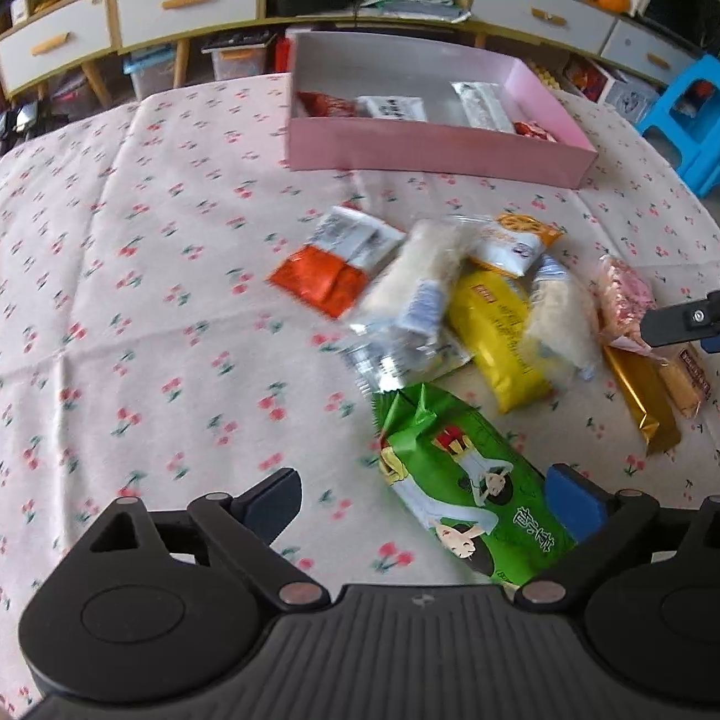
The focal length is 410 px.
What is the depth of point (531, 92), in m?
0.351
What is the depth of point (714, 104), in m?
0.982
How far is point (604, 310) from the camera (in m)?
0.246
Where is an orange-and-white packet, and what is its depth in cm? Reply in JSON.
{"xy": [332, 267], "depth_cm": 21.4}
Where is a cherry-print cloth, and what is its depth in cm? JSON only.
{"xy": [148, 309], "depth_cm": 19.3}
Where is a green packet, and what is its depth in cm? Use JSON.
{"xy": [457, 469], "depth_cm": 15.5}
